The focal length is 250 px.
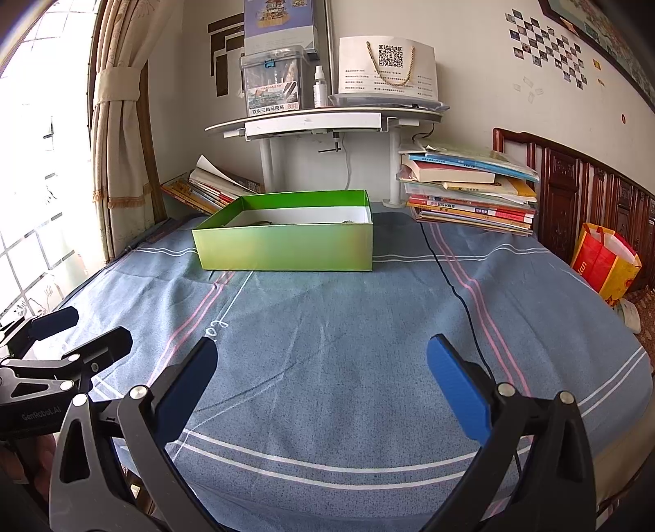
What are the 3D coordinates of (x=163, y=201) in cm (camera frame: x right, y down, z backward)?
(-45.9, -18.4, -60.2)

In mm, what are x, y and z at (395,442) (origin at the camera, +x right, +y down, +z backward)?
(53, 129, -146)

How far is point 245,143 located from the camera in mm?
671

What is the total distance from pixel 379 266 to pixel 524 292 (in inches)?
8.97

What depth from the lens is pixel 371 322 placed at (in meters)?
0.267

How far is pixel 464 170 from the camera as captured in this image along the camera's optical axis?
1.339ft

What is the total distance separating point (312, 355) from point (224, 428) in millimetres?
108

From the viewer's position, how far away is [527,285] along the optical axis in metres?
0.288

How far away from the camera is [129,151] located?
0.415 metres

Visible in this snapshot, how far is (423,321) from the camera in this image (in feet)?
0.847

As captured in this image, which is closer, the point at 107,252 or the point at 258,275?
the point at 258,275

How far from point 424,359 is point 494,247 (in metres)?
0.309

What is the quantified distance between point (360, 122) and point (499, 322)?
1.194 ft

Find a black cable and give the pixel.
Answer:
(455, 287)

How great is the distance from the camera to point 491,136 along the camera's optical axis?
55.8cm

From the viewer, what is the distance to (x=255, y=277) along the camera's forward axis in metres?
0.363

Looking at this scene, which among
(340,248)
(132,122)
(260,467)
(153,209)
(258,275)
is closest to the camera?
(260,467)

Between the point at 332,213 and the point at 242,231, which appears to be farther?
the point at 332,213
